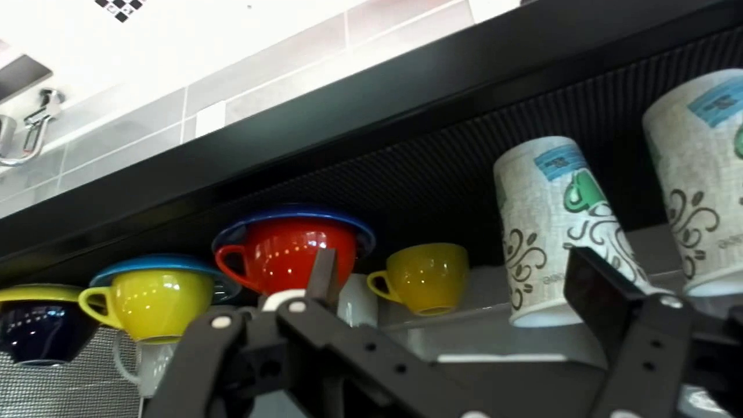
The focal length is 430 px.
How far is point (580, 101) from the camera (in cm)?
25.3
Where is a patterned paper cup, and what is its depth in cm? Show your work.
Location: (546, 232)
Opposite edges: (504, 257), (609, 202)
Size in pixels = √((609 − 504)² + (257 − 202)²) = 119 px
Actual size ≈ 7.2 cm
Depth = focal length × actual size / size in pixels = 430 × 7.2 / 119 = 26.0 cm
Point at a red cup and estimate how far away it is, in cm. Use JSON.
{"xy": [295, 252], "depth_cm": 32.3}
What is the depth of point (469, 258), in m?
0.50
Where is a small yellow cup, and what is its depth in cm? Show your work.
Location: (428, 276)
Opposite edges: (366, 279), (467, 279)
Size in pixels = 467 − 366 = 101 px
Actual size ≈ 11.2 cm
Depth = focal length × actual size / size in pixels = 430 × 11.2 / 101 = 47.7 cm
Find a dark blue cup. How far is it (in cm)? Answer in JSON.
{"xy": [43, 330], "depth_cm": 43.4}
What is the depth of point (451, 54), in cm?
24.9
